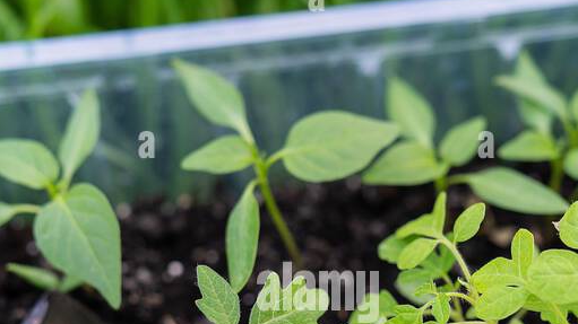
To fit around the pepper seedling at (x=301, y=154), the fingers should spread 3.7 cm.
The pepper seedling at (x=301, y=154) sits 34.7 cm from the camera.
